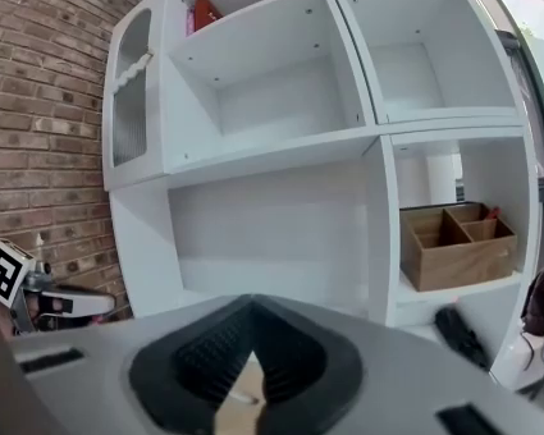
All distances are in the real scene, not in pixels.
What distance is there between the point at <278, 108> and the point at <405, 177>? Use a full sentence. The real-world distance between the point at <278, 108> and the point at <405, 177> is approximately 426 millimeters.
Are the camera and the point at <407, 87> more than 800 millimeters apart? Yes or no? No
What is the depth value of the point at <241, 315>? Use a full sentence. The z-distance from the camera to the point at <241, 315> is 94 millimeters.
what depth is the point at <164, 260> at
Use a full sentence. The point at <164, 260> is at a depth of 669 millimeters.
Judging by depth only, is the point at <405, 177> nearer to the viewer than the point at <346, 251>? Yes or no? Yes
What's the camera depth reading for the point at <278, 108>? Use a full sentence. The range from the camera to the point at <278, 108> is 524 millimeters.
